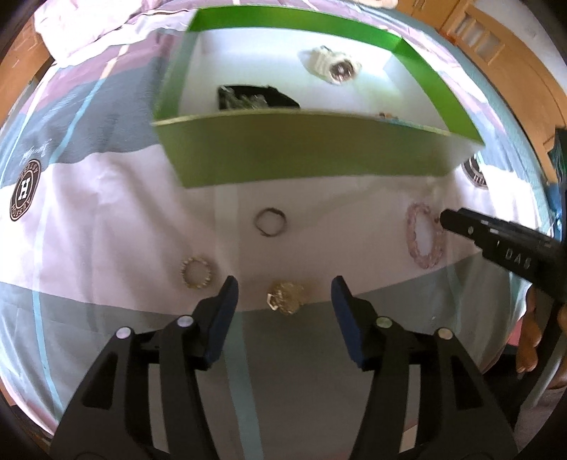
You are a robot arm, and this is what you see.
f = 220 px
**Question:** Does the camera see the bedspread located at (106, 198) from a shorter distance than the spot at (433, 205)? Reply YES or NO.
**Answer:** YES

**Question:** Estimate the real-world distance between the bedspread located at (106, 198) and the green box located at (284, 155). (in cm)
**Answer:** 14.8cm

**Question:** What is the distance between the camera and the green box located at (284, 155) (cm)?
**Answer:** 13.4cm

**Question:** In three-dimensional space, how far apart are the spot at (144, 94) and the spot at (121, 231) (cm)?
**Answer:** 15.7cm

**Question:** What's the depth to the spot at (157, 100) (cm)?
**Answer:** 8.6cm

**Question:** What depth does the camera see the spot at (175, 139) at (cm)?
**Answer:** 9.8cm

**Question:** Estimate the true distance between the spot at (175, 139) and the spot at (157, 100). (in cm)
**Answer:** 2.5cm

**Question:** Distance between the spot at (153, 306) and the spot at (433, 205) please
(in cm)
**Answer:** 26.4cm

